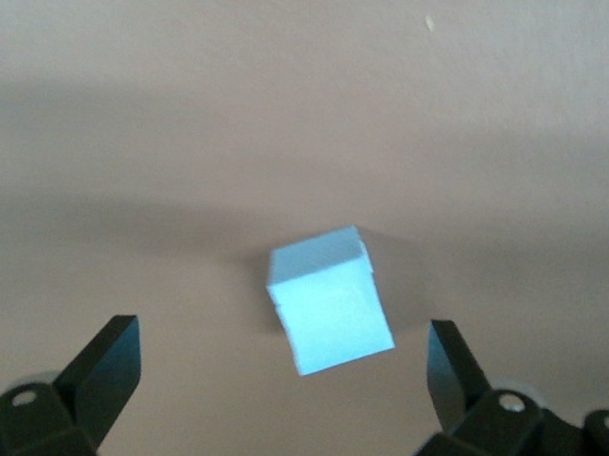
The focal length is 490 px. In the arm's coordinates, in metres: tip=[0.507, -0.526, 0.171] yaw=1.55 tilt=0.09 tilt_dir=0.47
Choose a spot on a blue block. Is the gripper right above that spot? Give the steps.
Blue block: at (320, 286)
Spot straight below the gripper: (290, 217)
Offset right in the image ≈ 0.017 m
Offset up in the image ≈ -0.024 m
Image right, in the arm's axes = (cos(yaw), sin(yaw)) = (cos(1.55), sin(1.55)) = (0.021, 1.000)
Image up, in the arm's axes = (-sin(yaw), cos(yaw)) = (-1.000, 0.021)
Move = offset right × image right + offset up × image up = 0.017 × (0.021, 1.000) + (-0.024) × (-1.000, 0.021) = (0.024, 0.016) m
Target = tip + move = (0.507, -0.526) + (0.024, 0.016) = (0.531, -0.510) m
Length of the move = √(0.024² + 0.016²) = 0.029 m
Lined up (within 0.02 m)? 0.029 ≥ 0.02, so no
